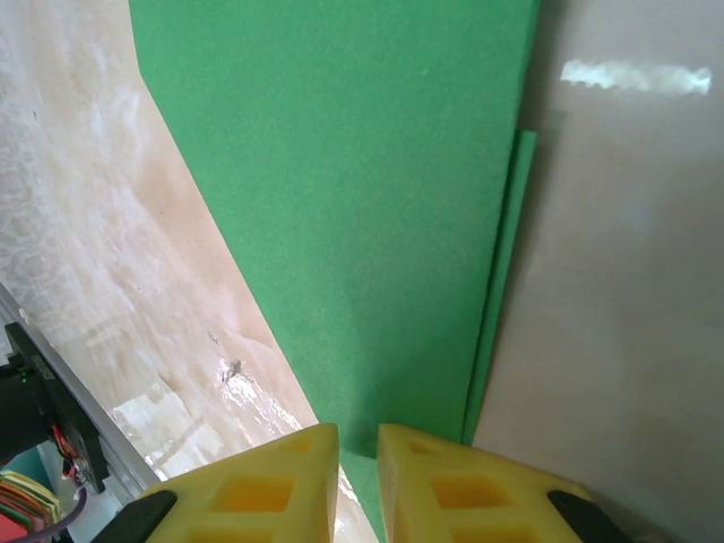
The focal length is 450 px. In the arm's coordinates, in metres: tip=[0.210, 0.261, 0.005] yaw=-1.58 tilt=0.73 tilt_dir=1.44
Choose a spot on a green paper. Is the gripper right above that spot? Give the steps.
Green paper: at (343, 130)
Going straight down, the gripper lands at: (366, 443)
Offset right in the picture ≈ -0.003 m
Offset up in the picture ≈ 0.063 m
Picture right, in the arm's axes = (cos(yaw), sin(yaw)) = (cos(-1.58), sin(-1.58)) = (-0.009, -1.000)
Picture up, in the arm's axes = (-sin(yaw), cos(yaw)) = (1.000, -0.009)
Move = offset right · picture right + offset up · picture up = -0.003 · (-0.009, -1.000) + 0.063 · (1.000, -0.009) = (0.063, 0.002) m
New position = tip + move = (0.210, 0.261) + (0.063, 0.002) = (0.273, 0.263) m
Length of the move = √(0.063² + 0.002²) = 0.063 m
Lined up (within 0.02 m)? 0.063 ≥ 0.02, so no
